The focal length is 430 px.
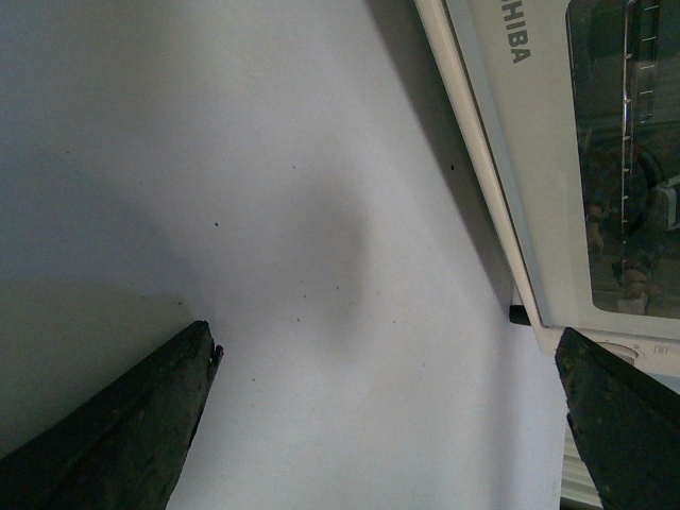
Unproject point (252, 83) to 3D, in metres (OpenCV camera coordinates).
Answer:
(-0.023, -0.048, 0.113)

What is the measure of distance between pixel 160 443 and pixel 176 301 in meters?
0.03

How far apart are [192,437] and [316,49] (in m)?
0.12

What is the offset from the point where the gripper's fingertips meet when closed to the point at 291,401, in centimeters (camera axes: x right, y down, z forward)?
(-2.5, 2.5, 3.0)

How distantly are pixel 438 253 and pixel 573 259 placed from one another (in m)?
0.08

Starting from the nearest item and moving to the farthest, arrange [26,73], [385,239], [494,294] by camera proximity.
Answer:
[26,73], [385,239], [494,294]

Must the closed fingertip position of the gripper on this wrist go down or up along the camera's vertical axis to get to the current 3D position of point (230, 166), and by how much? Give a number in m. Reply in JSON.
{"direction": "up", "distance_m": 0.043}

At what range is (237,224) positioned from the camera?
11.0 centimetres

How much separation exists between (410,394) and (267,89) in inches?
6.17

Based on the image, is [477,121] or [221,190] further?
[477,121]

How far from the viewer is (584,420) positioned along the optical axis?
0.09m

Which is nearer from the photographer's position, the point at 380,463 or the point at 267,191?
the point at 267,191

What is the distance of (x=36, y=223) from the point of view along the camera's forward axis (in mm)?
73

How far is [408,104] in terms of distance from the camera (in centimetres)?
19.9

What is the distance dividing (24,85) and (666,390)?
4.91 inches

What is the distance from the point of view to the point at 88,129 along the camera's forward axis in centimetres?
7.9

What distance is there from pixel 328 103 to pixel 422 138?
84 millimetres

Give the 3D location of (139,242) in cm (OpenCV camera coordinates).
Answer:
(-4.2, -0.4, 8.9)

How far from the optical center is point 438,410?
24.3 centimetres

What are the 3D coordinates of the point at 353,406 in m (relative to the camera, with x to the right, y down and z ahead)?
(0.005, 0.056, 0.164)

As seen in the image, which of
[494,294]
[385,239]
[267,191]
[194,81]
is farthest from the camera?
[494,294]

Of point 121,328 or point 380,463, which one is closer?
point 121,328

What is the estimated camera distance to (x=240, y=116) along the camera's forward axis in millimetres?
110

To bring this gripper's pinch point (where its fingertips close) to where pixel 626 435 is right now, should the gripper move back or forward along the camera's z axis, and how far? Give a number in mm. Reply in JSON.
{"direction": "back", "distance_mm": 24}

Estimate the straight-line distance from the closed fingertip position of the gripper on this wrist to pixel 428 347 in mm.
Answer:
134

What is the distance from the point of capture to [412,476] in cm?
21.6

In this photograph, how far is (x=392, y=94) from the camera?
0.606 feet
